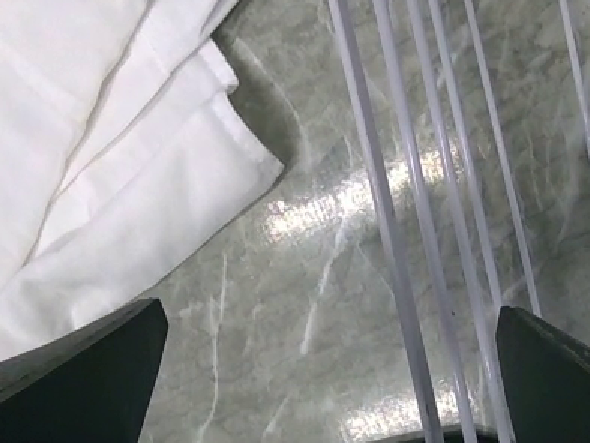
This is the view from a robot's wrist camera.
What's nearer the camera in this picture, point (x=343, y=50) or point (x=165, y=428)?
Going with point (x=343, y=50).

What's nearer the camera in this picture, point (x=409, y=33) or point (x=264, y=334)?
Going with point (x=409, y=33).

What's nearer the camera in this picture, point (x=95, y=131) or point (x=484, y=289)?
Going with point (x=484, y=289).

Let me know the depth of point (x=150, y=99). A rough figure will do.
It's roughly 26 cm from the lens.

